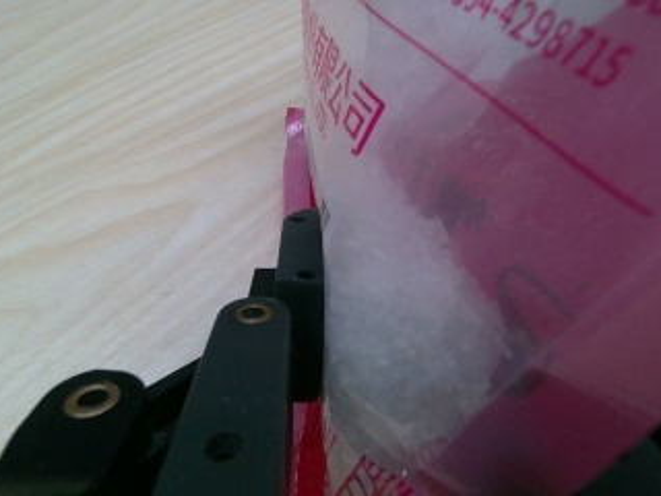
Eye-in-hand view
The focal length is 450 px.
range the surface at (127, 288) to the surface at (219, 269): 0.028 m
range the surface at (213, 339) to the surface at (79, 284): 0.084 m
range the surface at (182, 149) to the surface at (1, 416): 0.101 m
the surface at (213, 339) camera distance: 0.072 m
